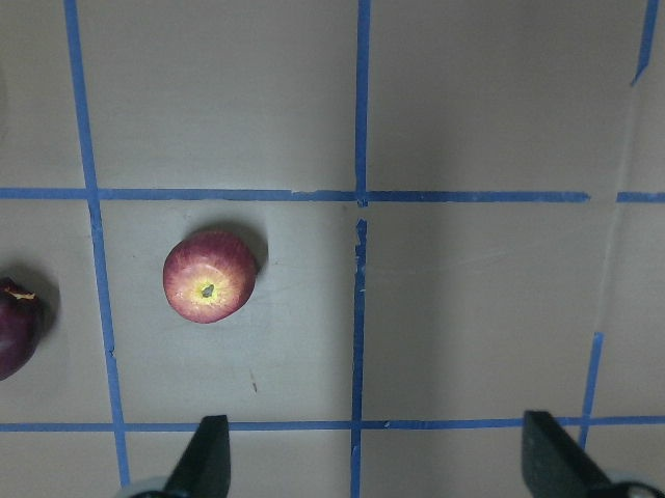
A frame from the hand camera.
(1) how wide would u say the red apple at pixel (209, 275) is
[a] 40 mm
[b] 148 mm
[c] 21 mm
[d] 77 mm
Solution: d
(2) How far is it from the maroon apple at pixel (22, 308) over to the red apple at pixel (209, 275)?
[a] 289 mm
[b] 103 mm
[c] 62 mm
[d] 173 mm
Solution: d
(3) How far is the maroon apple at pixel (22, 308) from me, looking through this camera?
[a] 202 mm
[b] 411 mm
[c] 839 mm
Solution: b
